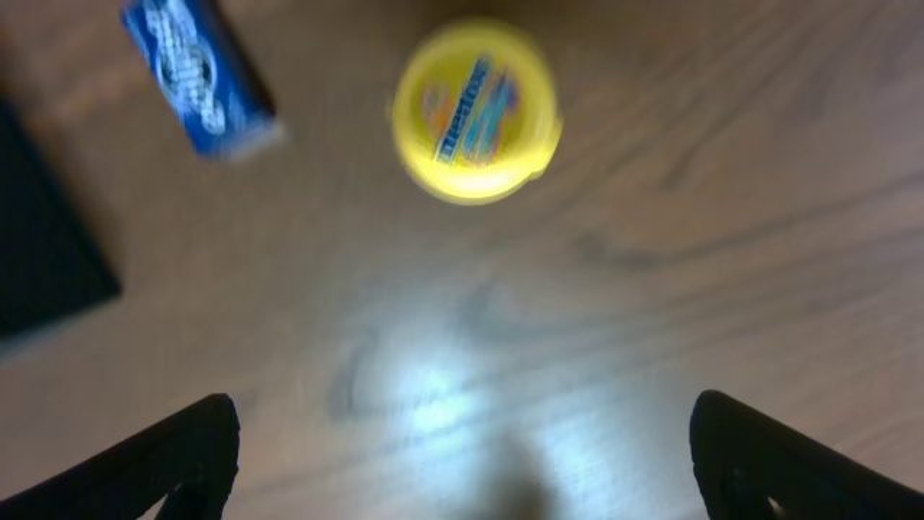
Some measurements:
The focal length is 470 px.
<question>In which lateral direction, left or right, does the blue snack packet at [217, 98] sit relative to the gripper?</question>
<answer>left</answer>
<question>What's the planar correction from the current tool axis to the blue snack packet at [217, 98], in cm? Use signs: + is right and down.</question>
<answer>[-12.0, -4.7]</answer>
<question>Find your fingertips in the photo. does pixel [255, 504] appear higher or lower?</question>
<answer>lower</answer>
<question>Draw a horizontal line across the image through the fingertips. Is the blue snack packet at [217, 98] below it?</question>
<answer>no</answer>
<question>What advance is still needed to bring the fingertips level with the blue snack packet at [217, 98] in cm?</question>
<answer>16.9</answer>
